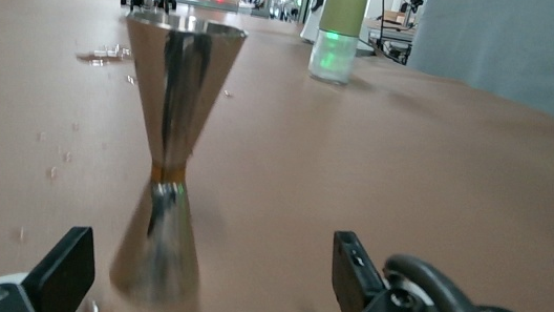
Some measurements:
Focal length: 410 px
Operator: I'm the arm. In my wrist camera, how far is the metal jigger at 184,55 above or below where I'm pointing in inches?
Robot: Up: 3.1 in
